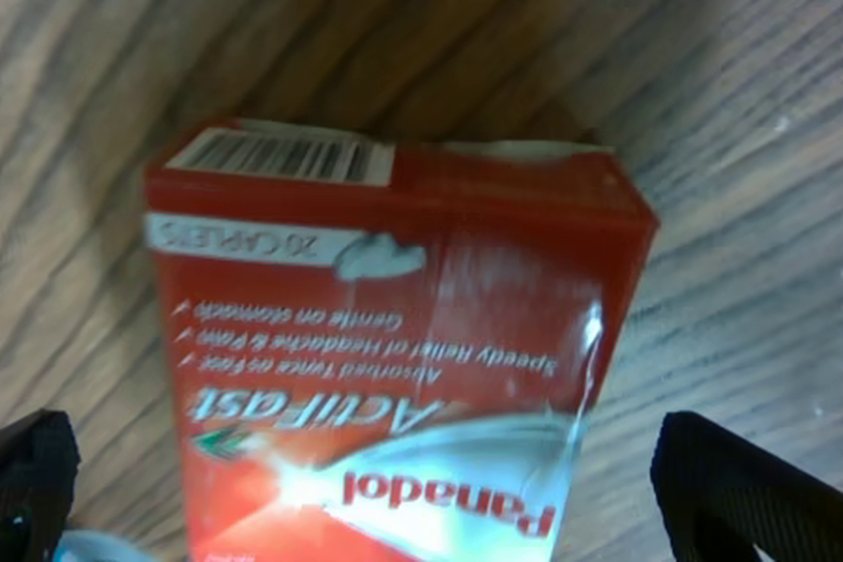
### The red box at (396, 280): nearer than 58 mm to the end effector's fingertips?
yes

